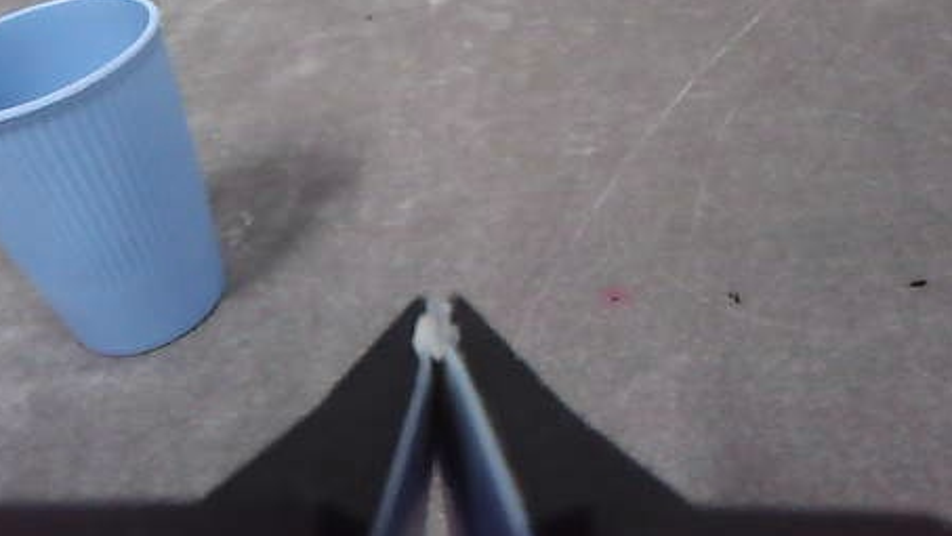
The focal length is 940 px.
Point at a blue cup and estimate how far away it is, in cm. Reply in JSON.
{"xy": [47, 110], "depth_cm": 26.1}
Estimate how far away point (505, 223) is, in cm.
34.8
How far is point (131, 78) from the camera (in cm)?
28.3
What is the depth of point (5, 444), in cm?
30.5
